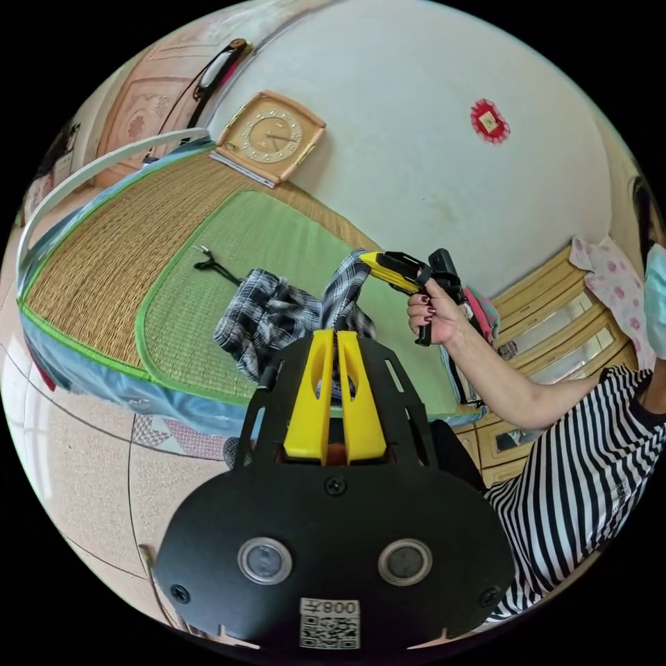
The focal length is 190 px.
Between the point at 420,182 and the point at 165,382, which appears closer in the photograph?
the point at 165,382

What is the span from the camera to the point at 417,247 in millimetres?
1306

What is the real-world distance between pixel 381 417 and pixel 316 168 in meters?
1.272

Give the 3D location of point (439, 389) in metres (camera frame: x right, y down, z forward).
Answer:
(0.531, 0.256, 0.909)

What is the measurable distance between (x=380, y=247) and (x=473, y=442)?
80.37 inches

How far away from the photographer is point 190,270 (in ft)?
1.165

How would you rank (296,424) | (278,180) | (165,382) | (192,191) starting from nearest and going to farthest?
(296,424) < (165,382) < (192,191) < (278,180)

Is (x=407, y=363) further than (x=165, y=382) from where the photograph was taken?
Yes

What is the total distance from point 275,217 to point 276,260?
26.5cm

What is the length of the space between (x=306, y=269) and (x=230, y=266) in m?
0.264

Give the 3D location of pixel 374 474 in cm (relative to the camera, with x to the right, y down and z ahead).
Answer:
(1.2, 4.1, 5.0)

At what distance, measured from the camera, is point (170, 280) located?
314 mm

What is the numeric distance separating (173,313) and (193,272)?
0.118 meters

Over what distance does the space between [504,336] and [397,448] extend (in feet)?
7.257

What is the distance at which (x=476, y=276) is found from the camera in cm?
149.4

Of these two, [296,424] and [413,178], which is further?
[413,178]

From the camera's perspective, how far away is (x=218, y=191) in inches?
20.36

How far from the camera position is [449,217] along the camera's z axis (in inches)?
42.58

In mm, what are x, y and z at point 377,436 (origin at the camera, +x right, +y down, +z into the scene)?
(15, 36, 67)

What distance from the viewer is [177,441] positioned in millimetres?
649

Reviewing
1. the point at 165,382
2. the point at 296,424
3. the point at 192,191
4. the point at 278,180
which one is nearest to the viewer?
the point at 296,424

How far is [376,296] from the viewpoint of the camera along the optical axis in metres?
0.890

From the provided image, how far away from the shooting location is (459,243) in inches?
48.96
